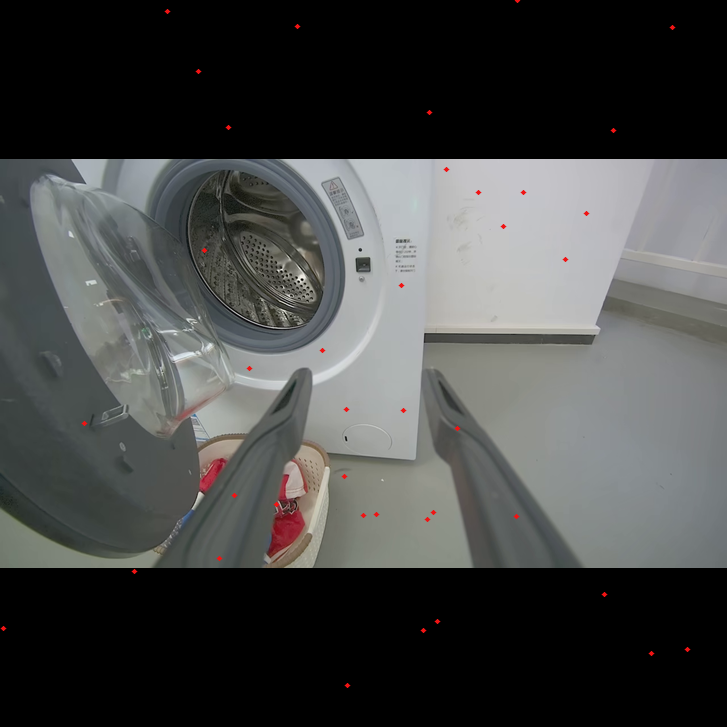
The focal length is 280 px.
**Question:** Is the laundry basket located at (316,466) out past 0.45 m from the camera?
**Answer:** Yes.

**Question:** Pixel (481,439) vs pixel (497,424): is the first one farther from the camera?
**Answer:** No.

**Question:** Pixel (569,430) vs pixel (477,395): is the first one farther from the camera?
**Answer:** No.

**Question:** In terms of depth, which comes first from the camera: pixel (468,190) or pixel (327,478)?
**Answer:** pixel (327,478)

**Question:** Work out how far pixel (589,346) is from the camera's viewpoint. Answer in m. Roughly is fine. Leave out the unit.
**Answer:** 1.04

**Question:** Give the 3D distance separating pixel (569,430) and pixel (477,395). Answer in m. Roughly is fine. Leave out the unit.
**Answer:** 0.25

